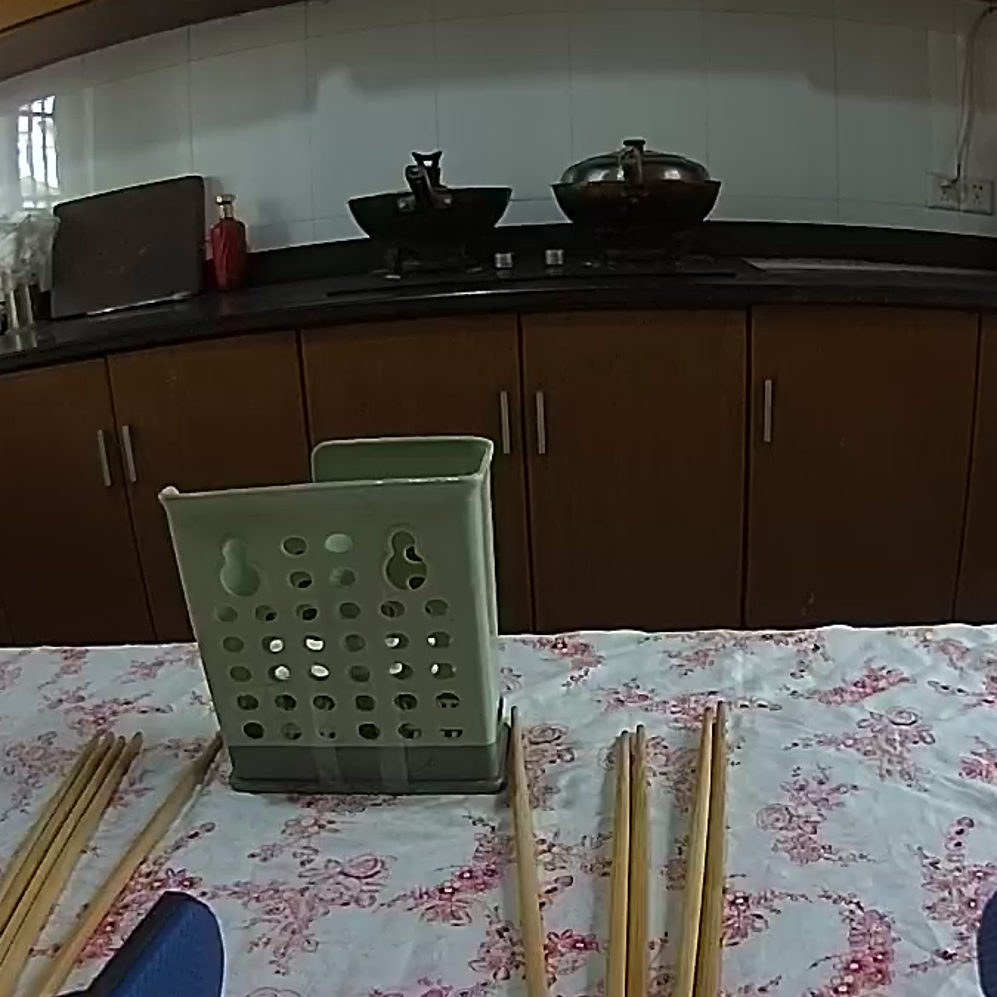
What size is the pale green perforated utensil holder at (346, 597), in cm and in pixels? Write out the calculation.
Actual size ~ 15.1 cm
Edge pixels: (325, 444), (341, 791)
Size in the image = sqrt((341 - 325)**2 + (791 - 444)**2) = 347 px
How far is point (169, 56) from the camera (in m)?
1.619
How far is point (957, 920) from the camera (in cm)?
29.7
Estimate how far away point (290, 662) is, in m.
0.357
